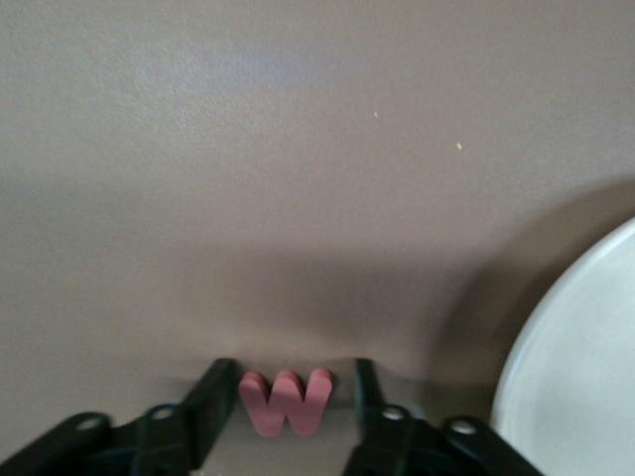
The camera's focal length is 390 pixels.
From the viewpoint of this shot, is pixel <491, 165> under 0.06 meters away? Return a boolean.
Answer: False
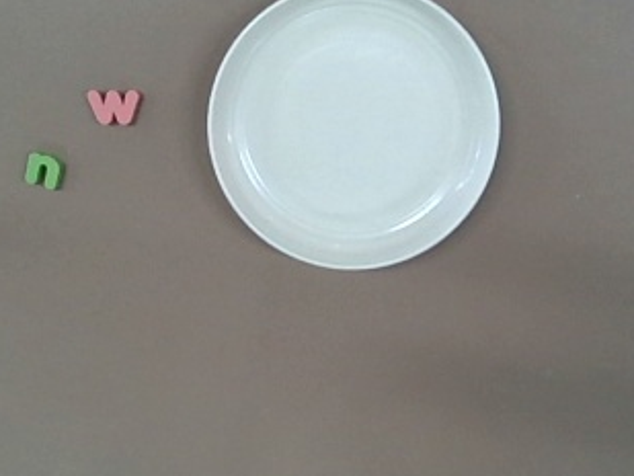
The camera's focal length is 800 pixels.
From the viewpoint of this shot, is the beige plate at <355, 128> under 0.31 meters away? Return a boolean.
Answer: False
